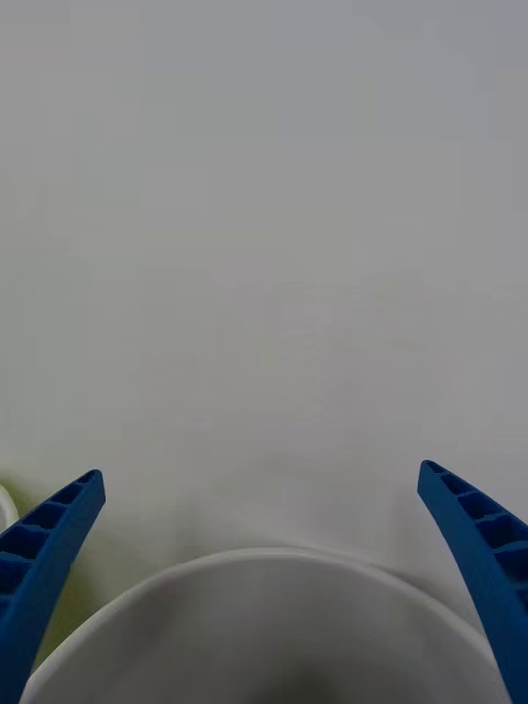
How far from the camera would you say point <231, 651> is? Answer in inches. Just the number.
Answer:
8.8
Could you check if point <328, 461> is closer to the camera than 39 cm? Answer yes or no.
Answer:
Yes.
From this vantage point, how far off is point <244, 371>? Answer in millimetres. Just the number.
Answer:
194
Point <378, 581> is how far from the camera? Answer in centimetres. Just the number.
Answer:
20.4
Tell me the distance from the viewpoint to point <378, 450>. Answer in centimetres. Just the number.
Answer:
18.3
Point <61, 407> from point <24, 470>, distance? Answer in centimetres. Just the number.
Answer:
6.0
